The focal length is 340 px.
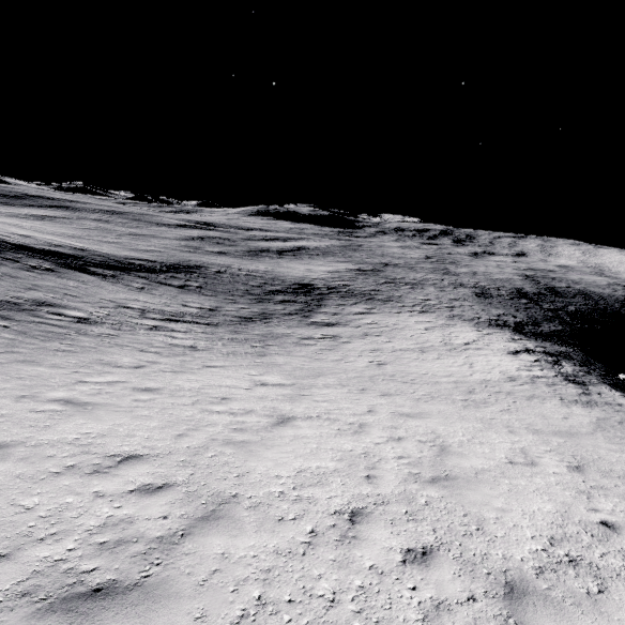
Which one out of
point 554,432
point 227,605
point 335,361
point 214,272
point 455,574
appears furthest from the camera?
point 214,272

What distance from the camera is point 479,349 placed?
22624mm

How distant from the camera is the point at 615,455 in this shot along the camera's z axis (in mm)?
9233

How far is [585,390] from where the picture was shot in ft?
53.5

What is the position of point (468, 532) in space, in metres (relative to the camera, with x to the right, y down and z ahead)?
(2.45, 3.46, 5.46)

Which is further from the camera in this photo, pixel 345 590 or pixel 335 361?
pixel 335 361

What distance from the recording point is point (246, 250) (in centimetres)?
6229

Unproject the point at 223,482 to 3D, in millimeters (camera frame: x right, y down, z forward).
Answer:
(-1575, 2970, 6003)

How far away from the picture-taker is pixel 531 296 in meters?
48.8

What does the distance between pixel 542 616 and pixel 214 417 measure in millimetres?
7110

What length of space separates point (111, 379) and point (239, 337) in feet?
32.7

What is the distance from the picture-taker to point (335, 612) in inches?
148

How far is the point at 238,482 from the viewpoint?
609 centimetres

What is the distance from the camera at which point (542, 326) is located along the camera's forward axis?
35.7 m

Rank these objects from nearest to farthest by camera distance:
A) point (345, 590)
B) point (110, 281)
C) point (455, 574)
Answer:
point (345, 590)
point (455, 574)
point (110, 281)

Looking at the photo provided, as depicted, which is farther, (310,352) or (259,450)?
(310,352)

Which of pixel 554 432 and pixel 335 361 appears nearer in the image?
pixel 554 432

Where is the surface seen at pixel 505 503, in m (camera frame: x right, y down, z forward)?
(3.59, 3.55, 6.45)

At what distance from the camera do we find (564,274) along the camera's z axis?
73.8 metres

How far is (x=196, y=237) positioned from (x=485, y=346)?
5968cm

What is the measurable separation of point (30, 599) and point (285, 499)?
334 cm

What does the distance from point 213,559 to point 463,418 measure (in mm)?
9129

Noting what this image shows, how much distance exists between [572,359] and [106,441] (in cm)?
3003
